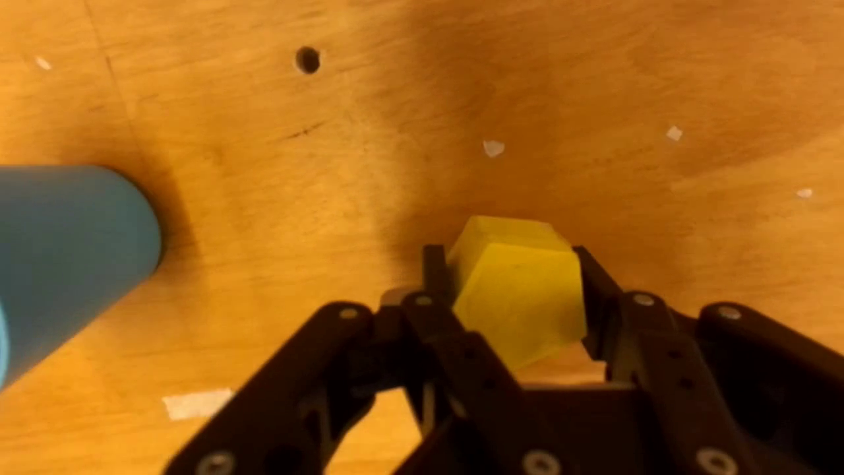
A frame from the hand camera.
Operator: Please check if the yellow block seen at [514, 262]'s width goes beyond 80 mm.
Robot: Nope
